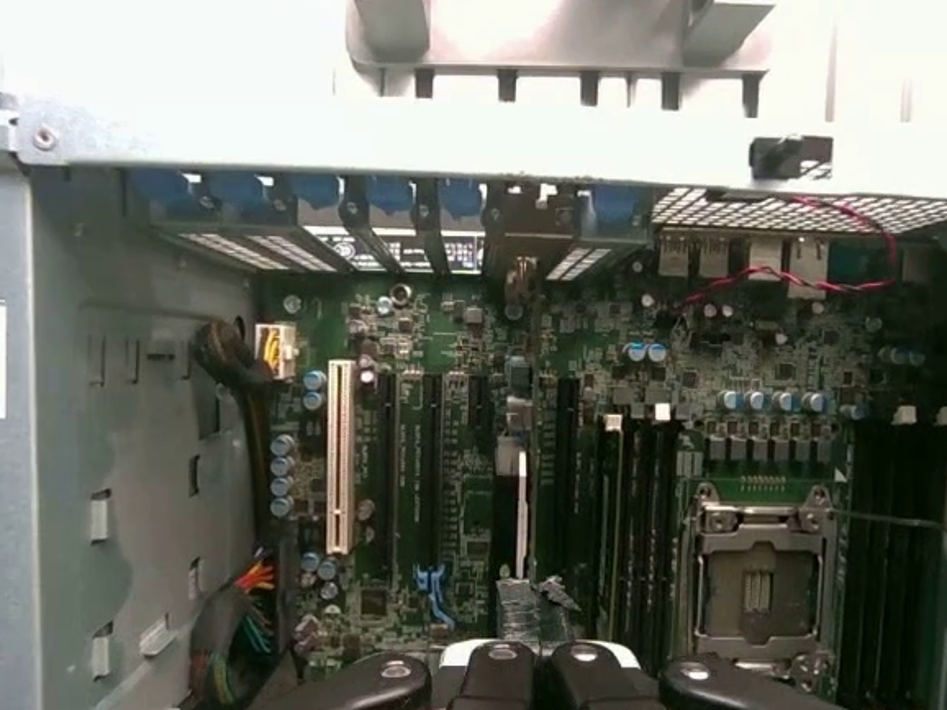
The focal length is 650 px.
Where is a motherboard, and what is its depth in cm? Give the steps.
Location: (631, 435)
Edges: (271, 450), (852, 474)
Size in pixels = sqrt((852 - 271)**2 + (474 - 450)**2) = 581 px
True size ~ 27.2 cm
Distance from the camera = focal length * true size / size in pixels = 650 * 27.2 / 581 = 30.4 cm
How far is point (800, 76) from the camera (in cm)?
31.5
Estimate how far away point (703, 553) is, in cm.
30.2
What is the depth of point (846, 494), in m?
0.31
